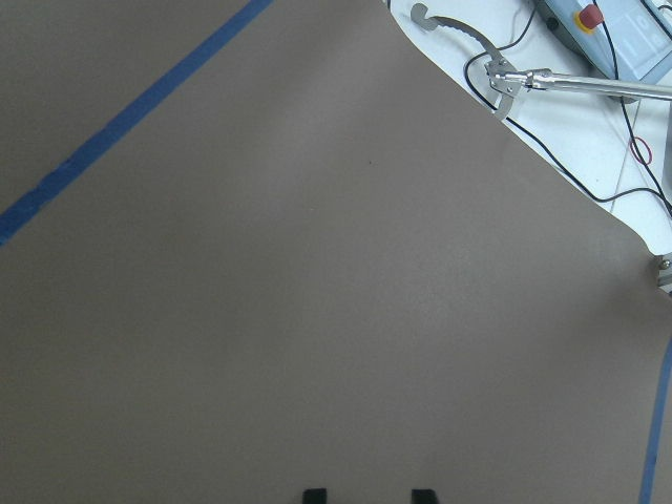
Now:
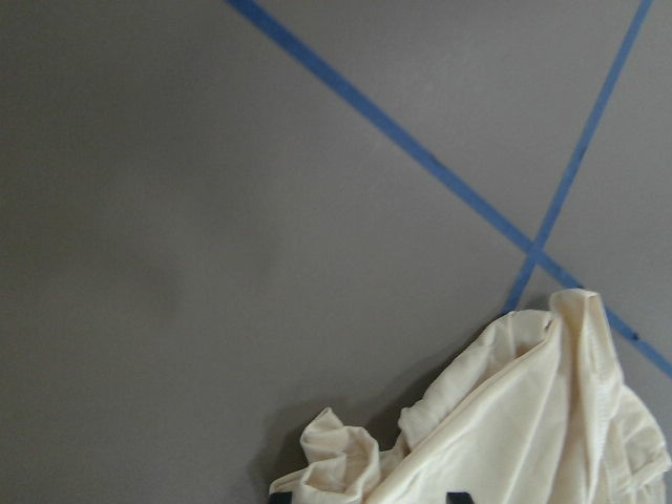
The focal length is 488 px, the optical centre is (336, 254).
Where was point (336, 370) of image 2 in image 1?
out of view
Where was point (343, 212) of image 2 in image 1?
out of view
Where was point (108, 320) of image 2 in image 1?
out of view
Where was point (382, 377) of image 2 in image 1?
out of view
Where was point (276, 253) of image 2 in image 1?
out of view
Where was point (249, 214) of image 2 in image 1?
out of view
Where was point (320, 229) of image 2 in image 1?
out of view
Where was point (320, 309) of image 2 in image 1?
out of view
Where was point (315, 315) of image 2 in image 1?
out of view
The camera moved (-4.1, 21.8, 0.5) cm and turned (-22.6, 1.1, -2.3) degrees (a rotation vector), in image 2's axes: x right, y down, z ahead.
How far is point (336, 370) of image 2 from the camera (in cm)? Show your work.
Same point in image 1: out of view, so can't triangulate
Depth by eye ≈ 25.8 cm
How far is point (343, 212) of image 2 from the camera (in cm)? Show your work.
Same point in image 1: out of view, so can't triangulate
Depth by eye ≈ 25.2 cm
